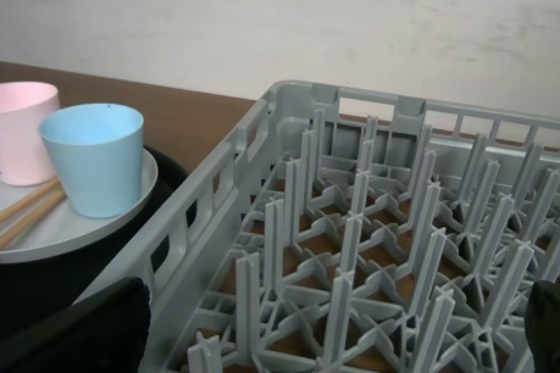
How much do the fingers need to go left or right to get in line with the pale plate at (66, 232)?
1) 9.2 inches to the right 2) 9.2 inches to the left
2
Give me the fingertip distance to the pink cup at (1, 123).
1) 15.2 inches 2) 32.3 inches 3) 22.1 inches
1
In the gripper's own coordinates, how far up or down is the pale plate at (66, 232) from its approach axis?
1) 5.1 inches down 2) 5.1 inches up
1
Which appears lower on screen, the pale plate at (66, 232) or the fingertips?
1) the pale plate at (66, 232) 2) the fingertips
2
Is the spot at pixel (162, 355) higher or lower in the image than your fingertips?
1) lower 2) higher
1
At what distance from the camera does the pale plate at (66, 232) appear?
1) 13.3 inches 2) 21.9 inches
1
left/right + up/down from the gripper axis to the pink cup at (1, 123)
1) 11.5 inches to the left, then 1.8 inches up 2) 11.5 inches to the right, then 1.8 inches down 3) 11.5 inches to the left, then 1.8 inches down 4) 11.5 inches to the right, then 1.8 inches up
3
